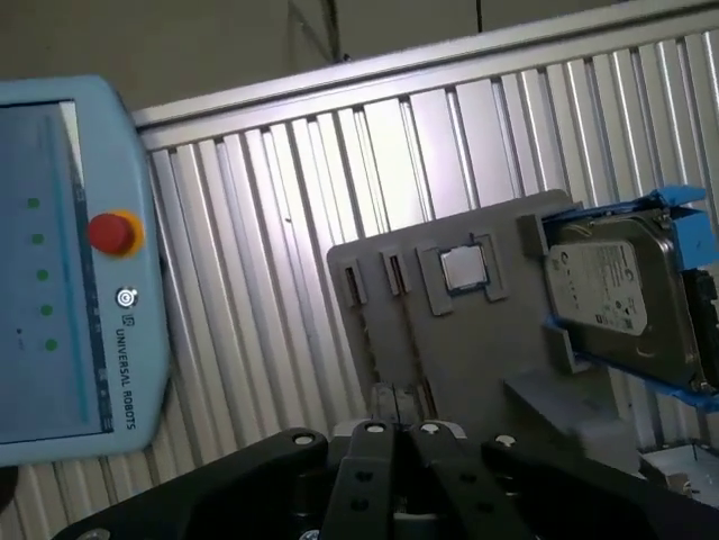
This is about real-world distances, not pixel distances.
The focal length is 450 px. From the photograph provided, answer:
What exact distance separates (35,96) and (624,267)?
428 millimetres

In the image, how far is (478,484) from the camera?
0.084m

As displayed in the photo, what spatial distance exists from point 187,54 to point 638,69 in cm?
109.6

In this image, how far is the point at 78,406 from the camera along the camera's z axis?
34.7 centimetres

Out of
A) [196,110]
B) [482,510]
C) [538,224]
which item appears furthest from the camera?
[196,110]

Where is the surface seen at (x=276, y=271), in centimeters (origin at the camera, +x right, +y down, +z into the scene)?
(-7.0, -0.3, 37.4)

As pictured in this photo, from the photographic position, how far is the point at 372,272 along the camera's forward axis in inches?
14.35

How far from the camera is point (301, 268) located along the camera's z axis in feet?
1.229

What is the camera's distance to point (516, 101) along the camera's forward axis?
0.369m

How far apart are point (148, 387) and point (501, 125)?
1.173ft

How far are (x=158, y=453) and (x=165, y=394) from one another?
5.3 centimetres

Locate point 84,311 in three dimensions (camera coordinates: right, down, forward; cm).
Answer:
(-21.5, 2.8, 34.3)

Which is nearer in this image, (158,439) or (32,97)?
(32,97)

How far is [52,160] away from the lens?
338 millimetres

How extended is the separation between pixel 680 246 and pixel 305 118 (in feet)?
0.918

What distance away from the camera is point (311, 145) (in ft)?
1.213

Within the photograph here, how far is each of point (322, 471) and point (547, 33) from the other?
1.293 ft

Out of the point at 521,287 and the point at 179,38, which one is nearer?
the point at 521,287

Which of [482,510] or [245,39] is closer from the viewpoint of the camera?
[482,510]

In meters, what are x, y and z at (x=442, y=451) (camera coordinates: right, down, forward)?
(0.019, 0.041, 0.103)

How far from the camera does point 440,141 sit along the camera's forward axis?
1.215 feet

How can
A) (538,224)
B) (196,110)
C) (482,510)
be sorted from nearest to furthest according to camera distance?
(482,510)
(538,224)
(196,110)

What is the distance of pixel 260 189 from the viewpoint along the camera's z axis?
0.371 meters
